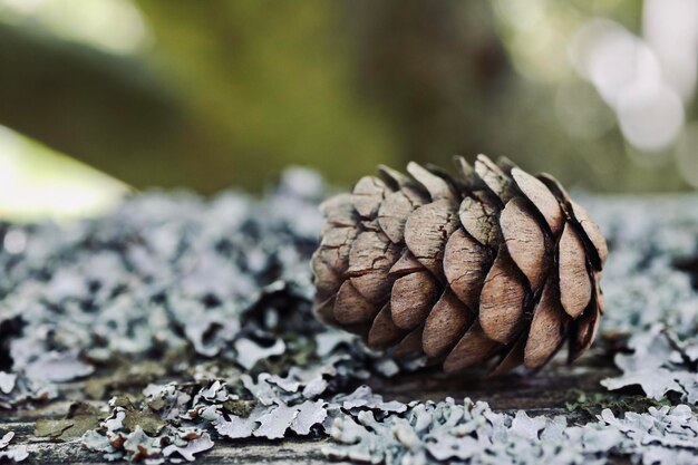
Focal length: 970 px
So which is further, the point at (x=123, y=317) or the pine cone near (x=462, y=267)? The point at (x=123, y=317).
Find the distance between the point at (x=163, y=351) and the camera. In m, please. 0.109 metres.
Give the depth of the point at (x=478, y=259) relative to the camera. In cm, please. 9.5 centimetres.
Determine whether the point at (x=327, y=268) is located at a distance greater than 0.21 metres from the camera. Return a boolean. False
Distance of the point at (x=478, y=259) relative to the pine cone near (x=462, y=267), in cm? 0.2 centimetres.
